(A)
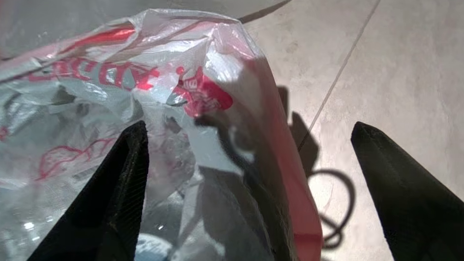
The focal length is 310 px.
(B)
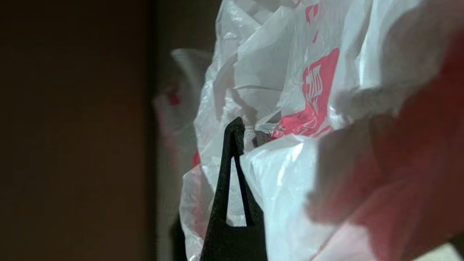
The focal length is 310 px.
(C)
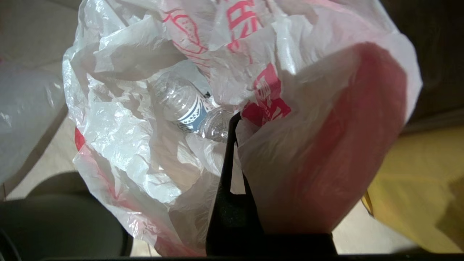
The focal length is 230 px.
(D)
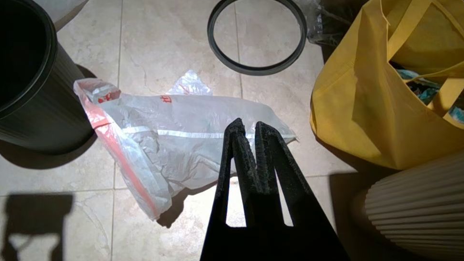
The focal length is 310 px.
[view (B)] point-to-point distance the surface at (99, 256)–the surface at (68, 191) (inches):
7.8
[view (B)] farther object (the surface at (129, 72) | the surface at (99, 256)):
surface at (129, 72)
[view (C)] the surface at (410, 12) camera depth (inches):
17.4
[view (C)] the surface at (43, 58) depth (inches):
21.6
